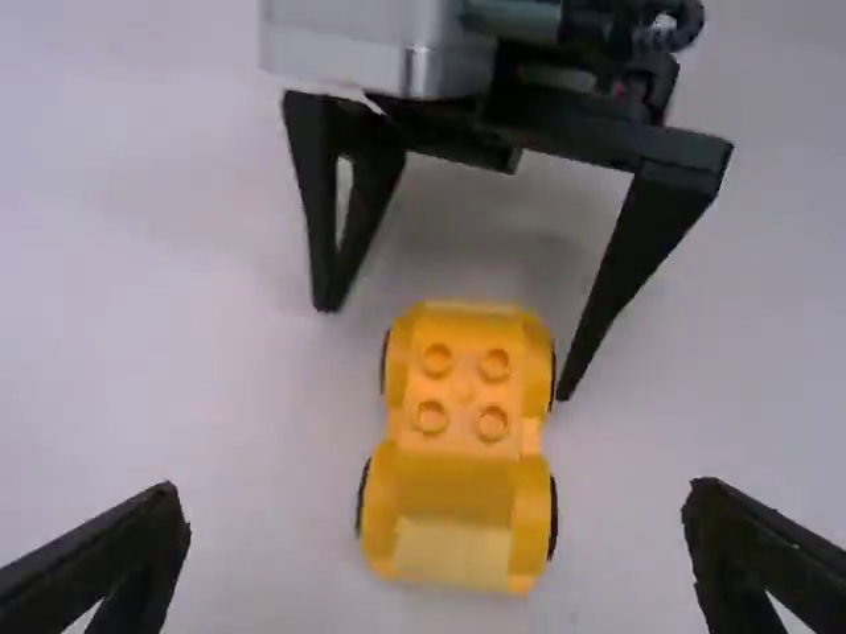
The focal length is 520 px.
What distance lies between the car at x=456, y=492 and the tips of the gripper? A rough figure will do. 5 centimetres
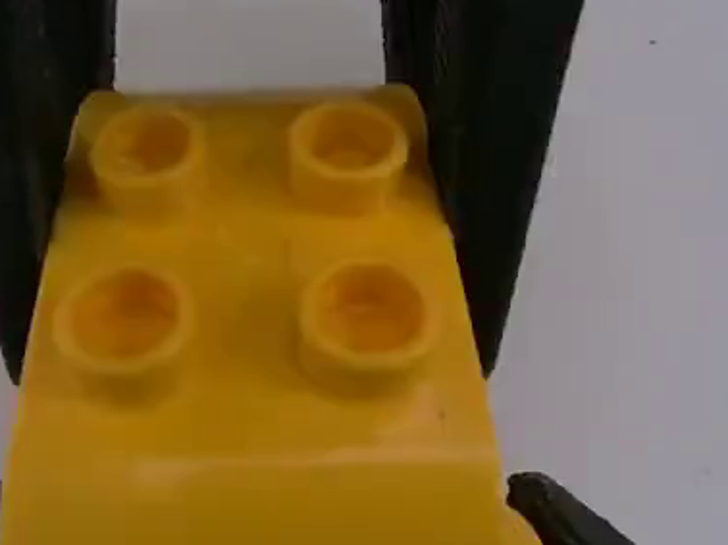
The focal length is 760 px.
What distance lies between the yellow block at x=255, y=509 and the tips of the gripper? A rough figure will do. 5 centimetres
